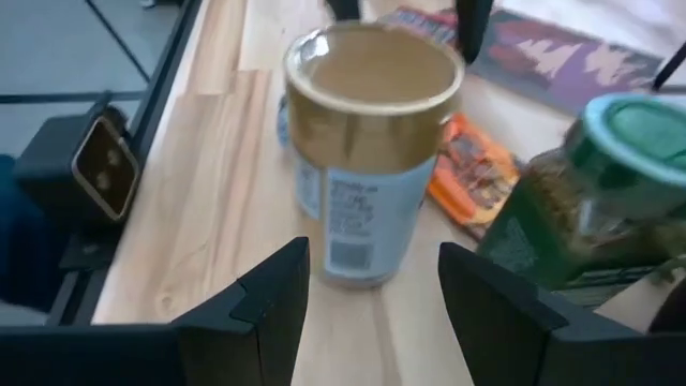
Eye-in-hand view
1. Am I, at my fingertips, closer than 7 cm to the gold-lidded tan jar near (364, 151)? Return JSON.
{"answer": true}
